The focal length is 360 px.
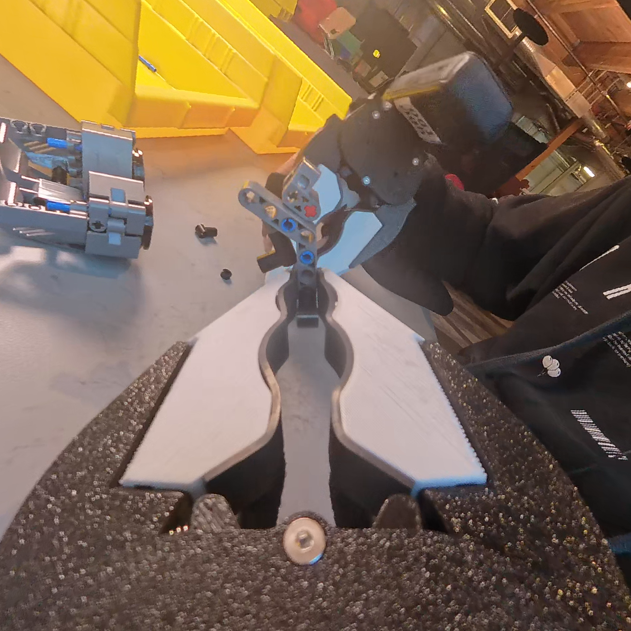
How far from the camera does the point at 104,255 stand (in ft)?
0.677

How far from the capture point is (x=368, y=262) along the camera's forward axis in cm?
43.3

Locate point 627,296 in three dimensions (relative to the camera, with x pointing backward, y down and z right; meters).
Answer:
(-0.268, -0.015, 0.229)

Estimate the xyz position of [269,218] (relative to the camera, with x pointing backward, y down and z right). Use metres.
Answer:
(-0.128, -0.035, -0.016)

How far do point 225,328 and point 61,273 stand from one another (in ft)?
0.442

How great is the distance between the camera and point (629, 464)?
207 millimetres

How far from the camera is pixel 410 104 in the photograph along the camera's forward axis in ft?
0.728

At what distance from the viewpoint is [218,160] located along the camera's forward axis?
1.243ft

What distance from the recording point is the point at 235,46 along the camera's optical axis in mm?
389

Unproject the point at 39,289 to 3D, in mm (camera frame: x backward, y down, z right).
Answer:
(-171, -13, -130)

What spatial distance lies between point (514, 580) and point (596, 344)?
0.276 m

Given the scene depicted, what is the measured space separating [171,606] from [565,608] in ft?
0.168

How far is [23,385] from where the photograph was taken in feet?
0.468

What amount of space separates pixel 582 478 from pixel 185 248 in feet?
0.954

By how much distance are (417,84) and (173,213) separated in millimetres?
186

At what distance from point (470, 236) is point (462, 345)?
5.99 inches

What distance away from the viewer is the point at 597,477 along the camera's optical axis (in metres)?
0.213

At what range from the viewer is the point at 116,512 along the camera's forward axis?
0.196ft
